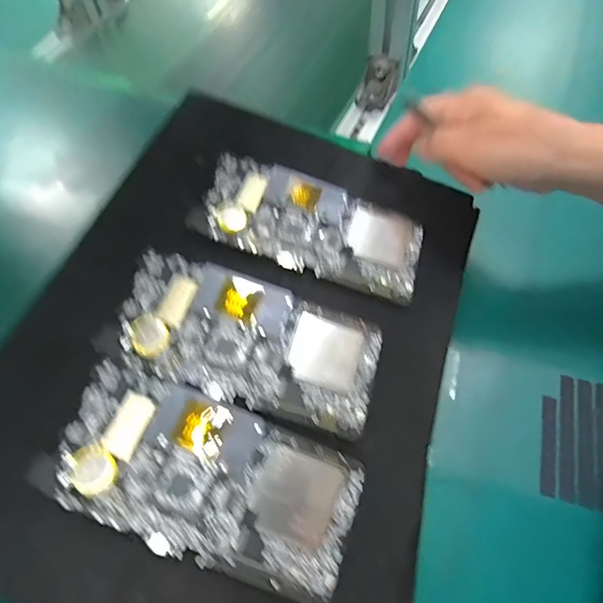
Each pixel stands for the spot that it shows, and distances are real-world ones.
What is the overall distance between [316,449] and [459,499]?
121mm

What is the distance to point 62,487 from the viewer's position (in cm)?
21.6

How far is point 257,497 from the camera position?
23.0cm

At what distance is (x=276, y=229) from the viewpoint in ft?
0.995

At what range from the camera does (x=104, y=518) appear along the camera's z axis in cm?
21.4

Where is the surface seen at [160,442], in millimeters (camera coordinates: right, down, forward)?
(-74, 73, 231)

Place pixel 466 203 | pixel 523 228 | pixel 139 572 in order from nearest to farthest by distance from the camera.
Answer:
pixel 139 572 < pixel 466 203 < pixel 523 228

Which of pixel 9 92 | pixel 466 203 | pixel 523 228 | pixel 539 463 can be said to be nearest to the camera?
pixel 539 463

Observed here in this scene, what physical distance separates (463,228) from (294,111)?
108.7cm

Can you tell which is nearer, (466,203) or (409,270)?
(409,270)

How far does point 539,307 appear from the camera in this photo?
373mm

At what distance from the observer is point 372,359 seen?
0.902 feet

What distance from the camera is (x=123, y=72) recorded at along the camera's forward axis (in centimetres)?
66.0

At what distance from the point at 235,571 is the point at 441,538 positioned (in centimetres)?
14.4

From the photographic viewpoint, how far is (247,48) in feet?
4.052

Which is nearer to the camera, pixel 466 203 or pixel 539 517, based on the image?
pixel 539 517

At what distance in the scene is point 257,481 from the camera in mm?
233

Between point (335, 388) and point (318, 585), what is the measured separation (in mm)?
99

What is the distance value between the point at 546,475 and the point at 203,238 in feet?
0.921

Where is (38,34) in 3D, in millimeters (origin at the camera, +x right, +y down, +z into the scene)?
(-342, -347, 576)

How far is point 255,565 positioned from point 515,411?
0.691ft

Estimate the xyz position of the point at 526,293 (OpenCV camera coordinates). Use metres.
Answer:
(0.194, -0.007, 0.383)

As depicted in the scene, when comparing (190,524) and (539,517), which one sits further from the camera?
(539,517)
